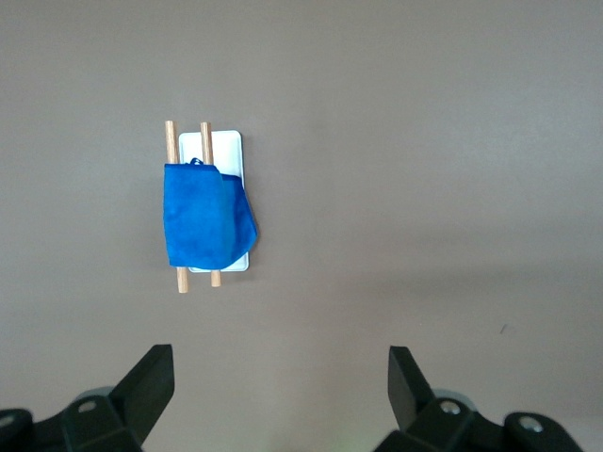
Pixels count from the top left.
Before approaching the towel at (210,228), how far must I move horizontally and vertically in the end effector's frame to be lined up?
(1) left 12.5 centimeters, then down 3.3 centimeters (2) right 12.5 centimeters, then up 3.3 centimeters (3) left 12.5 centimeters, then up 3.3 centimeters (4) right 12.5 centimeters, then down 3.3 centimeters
3
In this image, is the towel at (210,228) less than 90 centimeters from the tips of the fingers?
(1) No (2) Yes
2
